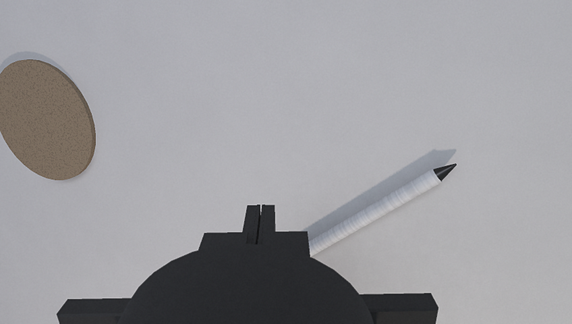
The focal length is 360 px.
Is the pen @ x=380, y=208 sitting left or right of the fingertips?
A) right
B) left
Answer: A
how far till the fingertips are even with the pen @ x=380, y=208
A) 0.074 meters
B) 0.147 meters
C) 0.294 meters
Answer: A
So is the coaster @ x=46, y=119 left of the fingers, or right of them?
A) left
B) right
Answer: A
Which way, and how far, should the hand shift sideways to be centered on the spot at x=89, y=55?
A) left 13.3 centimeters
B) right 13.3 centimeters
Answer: A
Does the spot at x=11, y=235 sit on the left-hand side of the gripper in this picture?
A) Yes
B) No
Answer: A
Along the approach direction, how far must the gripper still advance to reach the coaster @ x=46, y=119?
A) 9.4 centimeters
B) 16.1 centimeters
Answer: B
